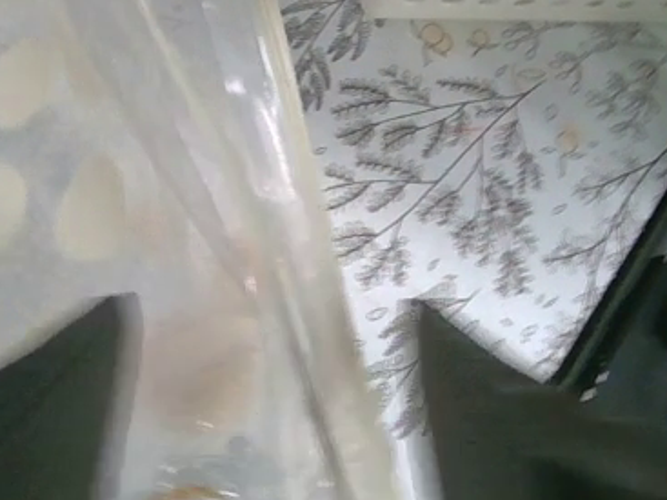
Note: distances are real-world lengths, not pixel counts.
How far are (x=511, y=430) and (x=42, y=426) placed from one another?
0.054 metres

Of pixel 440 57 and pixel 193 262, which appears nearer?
pixel 193 262

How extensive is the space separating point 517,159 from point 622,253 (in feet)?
0.186

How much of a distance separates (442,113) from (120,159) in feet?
0.413

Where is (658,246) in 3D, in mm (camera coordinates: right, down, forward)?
(130, -2, 323)

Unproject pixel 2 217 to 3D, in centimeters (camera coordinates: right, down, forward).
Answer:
(-11.5, -1.1, 26.3)

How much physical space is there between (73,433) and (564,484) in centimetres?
6.6

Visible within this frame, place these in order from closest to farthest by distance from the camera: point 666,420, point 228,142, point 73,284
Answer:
point 73,284 → point 228,142 → point 666,420

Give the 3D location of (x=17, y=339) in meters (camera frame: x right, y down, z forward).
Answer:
(-0.108, 0.030, 0.259)

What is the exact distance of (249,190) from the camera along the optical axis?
0.937 ft

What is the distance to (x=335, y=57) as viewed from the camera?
302 mm

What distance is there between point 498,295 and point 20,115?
7.44 inches

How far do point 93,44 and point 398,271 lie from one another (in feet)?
0.463

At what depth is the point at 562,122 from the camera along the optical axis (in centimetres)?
32.2

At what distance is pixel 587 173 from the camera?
32.2cm

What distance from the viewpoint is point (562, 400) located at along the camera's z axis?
0.333 feet

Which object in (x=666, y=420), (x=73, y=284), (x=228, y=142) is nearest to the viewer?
(x=73, y=284)

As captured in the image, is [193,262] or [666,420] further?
[666,420]

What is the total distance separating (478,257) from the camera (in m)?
0.305

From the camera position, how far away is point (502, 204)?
310mm

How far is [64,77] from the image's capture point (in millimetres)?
275

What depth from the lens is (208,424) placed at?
271 mm

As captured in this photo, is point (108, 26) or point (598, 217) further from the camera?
point (598, 217)
